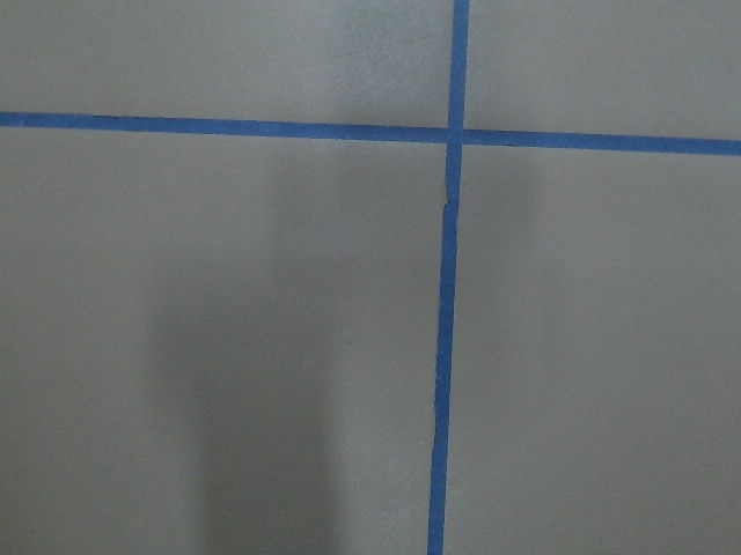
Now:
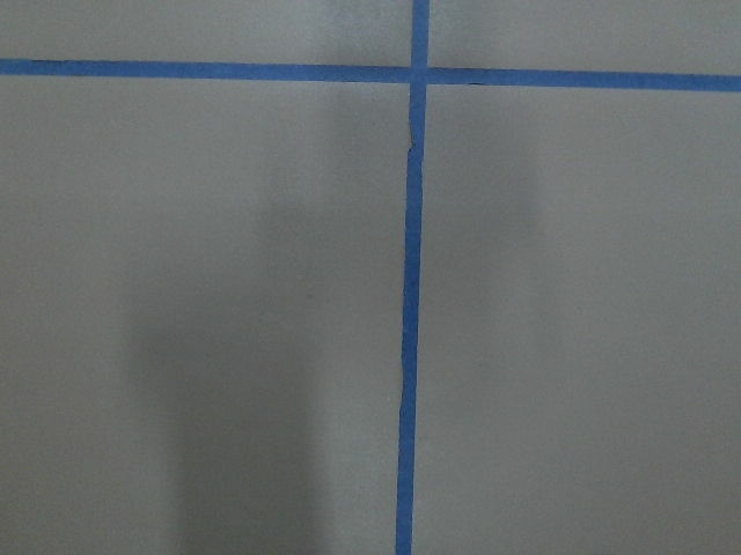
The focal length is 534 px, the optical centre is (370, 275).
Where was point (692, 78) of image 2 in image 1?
[716, 143]
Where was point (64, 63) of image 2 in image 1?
[121, 118]
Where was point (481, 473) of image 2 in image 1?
[508, 519]
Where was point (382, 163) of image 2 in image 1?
[419, 218]
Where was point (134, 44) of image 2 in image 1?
[188, 102]
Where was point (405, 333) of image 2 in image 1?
[438, 381]
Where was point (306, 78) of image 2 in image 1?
[348, 136]
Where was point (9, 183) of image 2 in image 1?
[65, 229]
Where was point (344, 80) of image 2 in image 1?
[384, 139]
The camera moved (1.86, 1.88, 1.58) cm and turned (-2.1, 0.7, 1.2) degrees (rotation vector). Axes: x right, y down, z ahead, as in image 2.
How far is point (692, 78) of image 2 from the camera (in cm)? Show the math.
In image 1: (716, 143)
Lens distortion: small
Without the rotation = (716, 143) rotated by (2.1, -0.7, -1.2) degrees = (707, 116)
Shift in y = 116 − 78 = 38 px
Pixels from centre = 116 − 275 = -159 px
Depth = (focal length × move down − pixels from centre × move ahead) / shift = (534 × 1.88 − (-159) × 1.58) / 38 = (1003.92 − (-251.22)) / 38 = 1255.14 / 38 = 33.0 cm
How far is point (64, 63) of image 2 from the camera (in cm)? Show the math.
In image 1: (121, 118)
Lens distortion: small
Without the rotation = (121, 118) rotated by (2.1, -0.7, -1.2) degrees = (107, 101)
Shift in x = 107 − 64 = 43 px
Pixels from centre = 107 − 370 = -263 px
Depth = (focal length × move right − pixels from centre × move ahead) / shift = (534 × 1.86 − (-263) × 1.58) / 43 = (993.24 − (-415.54)) / 43 = 1408.78 / 43 = 32.8 cm
